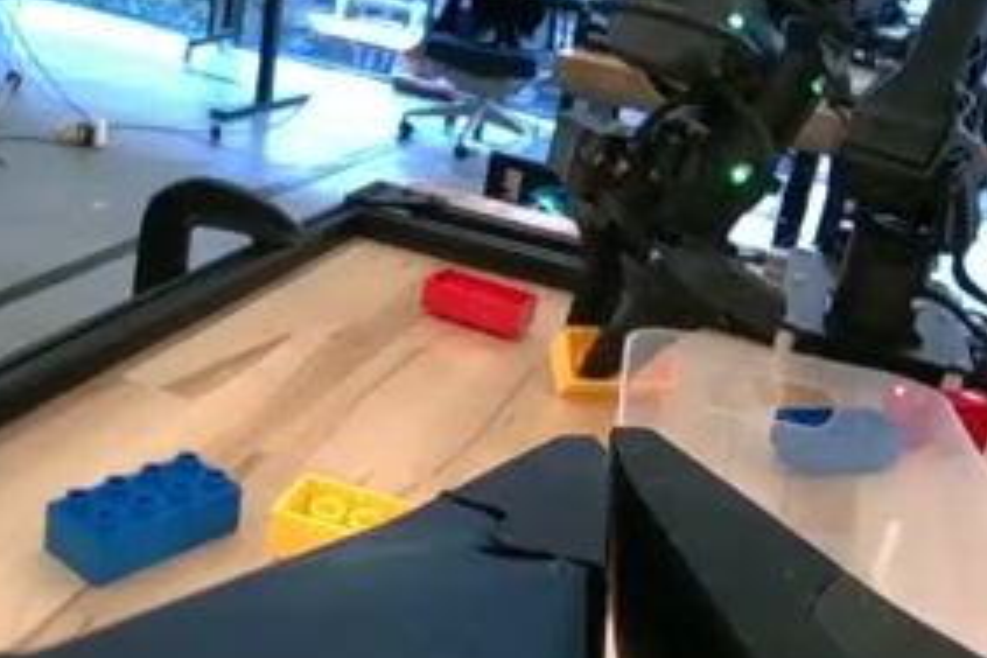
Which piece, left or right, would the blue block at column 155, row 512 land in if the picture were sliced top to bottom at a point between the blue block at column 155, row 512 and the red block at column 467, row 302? left
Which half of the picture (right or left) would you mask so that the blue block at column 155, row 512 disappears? left
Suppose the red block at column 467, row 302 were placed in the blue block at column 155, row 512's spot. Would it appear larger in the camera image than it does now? yes
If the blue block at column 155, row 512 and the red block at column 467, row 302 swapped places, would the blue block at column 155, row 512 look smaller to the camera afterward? yes
